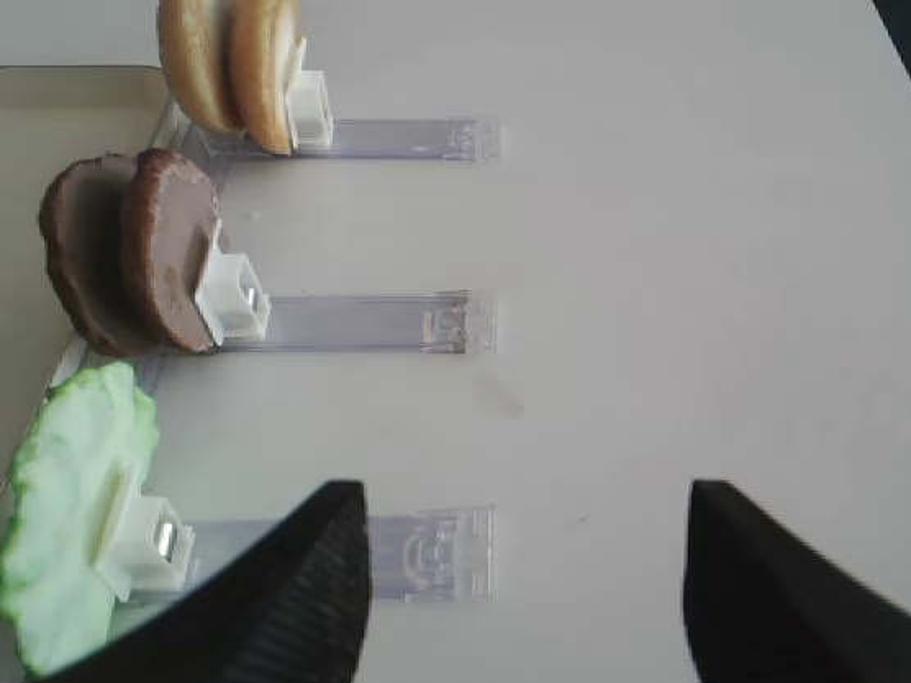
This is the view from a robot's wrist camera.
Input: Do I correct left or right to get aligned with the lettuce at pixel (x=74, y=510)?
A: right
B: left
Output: B
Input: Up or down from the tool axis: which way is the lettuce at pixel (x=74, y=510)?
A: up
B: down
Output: B
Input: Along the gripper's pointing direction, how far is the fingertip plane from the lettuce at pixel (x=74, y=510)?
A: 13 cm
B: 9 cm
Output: A
